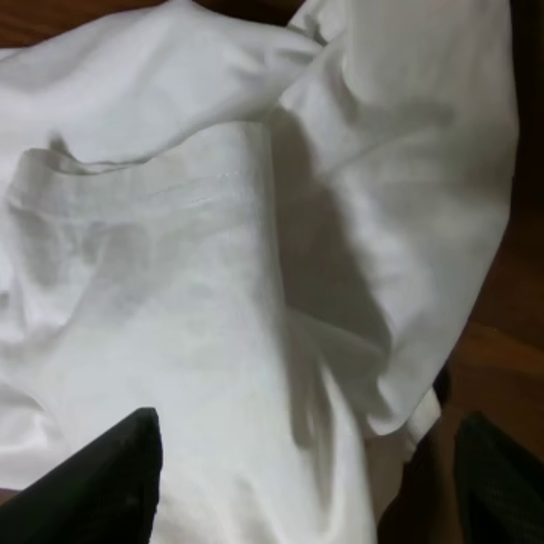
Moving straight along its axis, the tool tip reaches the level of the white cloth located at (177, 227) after 2.8 in.
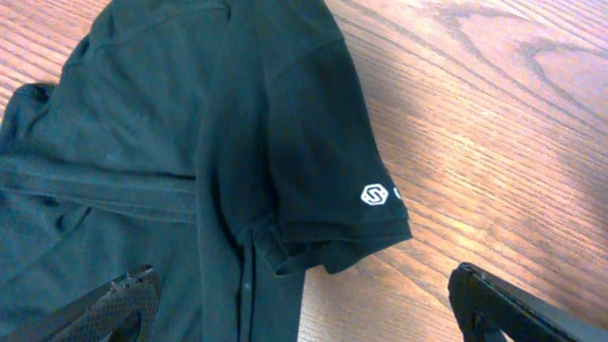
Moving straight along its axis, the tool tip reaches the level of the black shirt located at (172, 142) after 5.6 in.
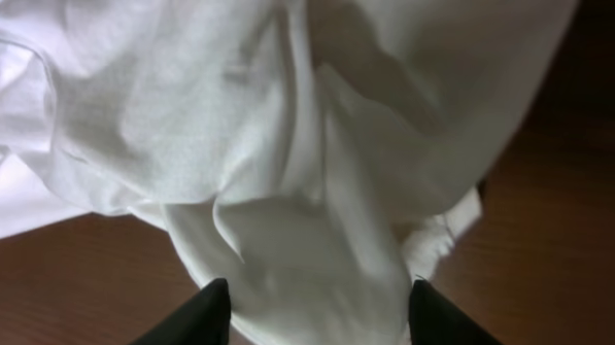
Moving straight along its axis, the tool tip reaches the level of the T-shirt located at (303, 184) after 2.5 in.
